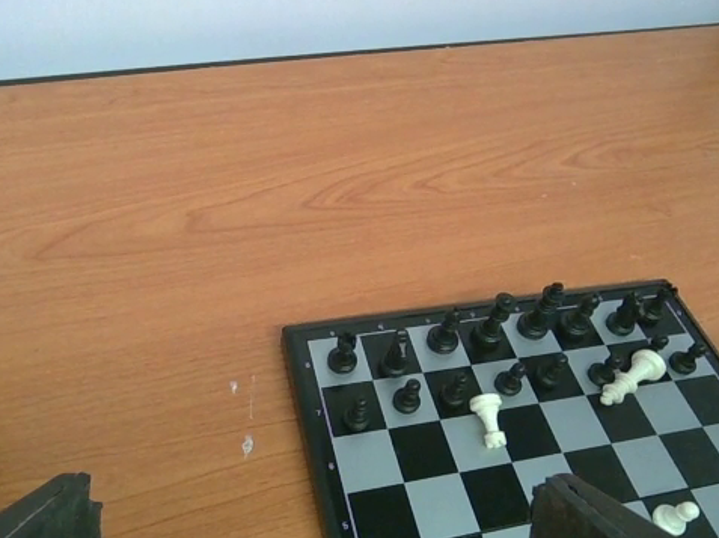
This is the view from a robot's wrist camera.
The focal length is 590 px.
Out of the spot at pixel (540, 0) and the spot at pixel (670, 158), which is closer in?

The spot at pixel (670, 158)

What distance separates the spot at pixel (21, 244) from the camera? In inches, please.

15.5 inches

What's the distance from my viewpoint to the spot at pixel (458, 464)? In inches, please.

12.7 inches

